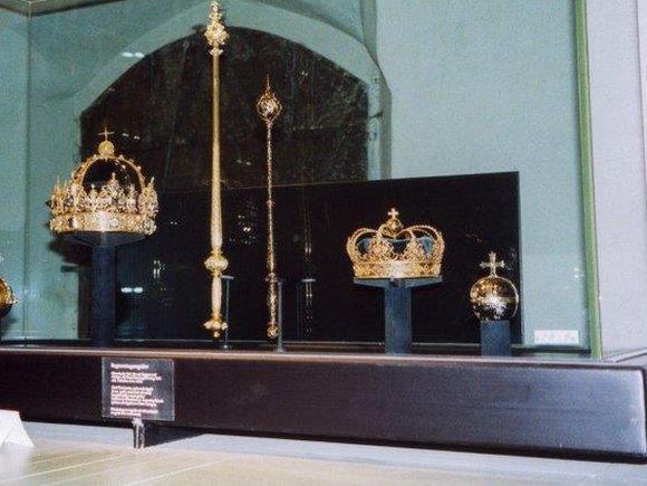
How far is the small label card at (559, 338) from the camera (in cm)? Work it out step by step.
Opposite edges: (533, 337), (580, 337)
True size ≈ 12.5 cm
Size in the image = 580 - 533 = 47 px
Focal length ≈ 950 px
Distance from the camera = focal length × true size / size in the image = 950 × 12.5 / 47 = 252.7 cm
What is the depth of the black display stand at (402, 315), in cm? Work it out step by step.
Opposite edges: (354, 281), (441, 281)
True size ≈ 25.8 cm
Size in the image = 441 - 354 = 87 px
Distance from the camera = focal length × true size / size in the image = 950 × 25.8 / 87 = 281.7 cm
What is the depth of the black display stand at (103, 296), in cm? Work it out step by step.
Opposite edges: (129, 232), (97, 345)
True size ≈ 39.6 cm
Size in the image = √((129 - 97)² + (345 - 232)²) = 117 px
Distance from the camera = focal length × true size / size in the image = 950 × 39.6 / 117 = 321.5 cm
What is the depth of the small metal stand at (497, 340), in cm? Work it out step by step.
Opposite edges: (495, 320), (495, 356)
True size ≈ 9.6 cm
Size in the image = 356 - 320 = 36 px
Distance from the camera = focal length × true size / size in the image = 950 × 9.6 / 36 = 253.3 cm
